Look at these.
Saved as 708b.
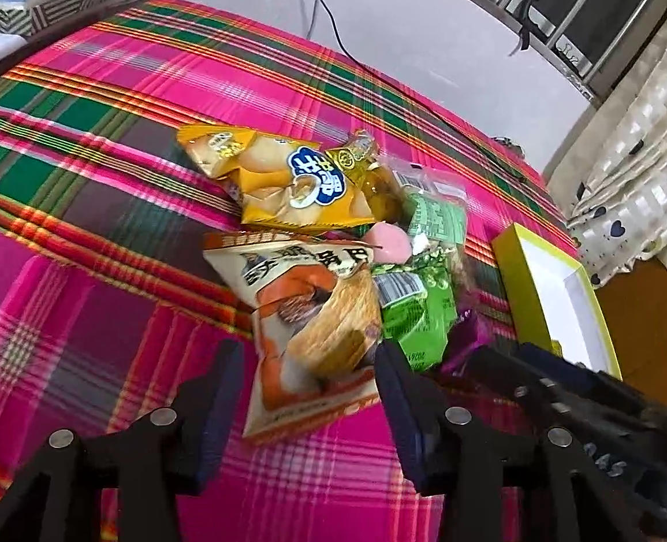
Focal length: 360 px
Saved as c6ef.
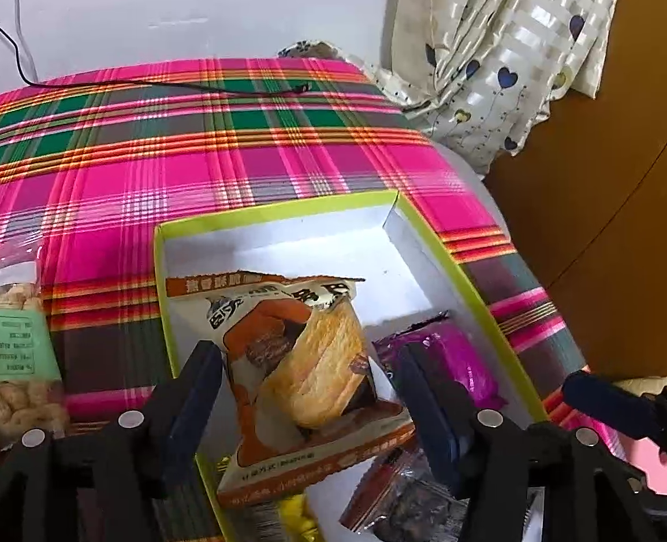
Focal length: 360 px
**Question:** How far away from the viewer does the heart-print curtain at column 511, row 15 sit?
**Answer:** 47.3 centimeters.

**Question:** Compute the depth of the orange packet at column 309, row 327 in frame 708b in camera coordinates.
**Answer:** 13.6 centimeters.

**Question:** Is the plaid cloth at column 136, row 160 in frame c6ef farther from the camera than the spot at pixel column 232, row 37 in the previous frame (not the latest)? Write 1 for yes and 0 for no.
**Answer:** 0

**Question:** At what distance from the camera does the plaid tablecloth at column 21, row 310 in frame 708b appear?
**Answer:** 11.9 centimeters.

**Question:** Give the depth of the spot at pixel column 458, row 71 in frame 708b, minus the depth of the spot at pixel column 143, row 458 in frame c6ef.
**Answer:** 56.6 centimeters.

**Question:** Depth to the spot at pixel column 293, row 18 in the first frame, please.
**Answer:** 56.9 centimeters.

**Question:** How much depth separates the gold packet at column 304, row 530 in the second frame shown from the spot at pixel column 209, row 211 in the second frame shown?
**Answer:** 11.4 centimeters.

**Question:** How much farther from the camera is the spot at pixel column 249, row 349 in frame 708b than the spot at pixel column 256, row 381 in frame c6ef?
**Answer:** 5.7 centimeters.

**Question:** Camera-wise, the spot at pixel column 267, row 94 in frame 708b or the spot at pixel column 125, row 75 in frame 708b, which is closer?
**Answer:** The spot at pixel column 125, row 75 in frame 708b.

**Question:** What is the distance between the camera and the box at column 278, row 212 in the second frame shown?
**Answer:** 19.1 centimeters.

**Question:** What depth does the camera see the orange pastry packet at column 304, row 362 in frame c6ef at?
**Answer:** 11.5 centimeters.

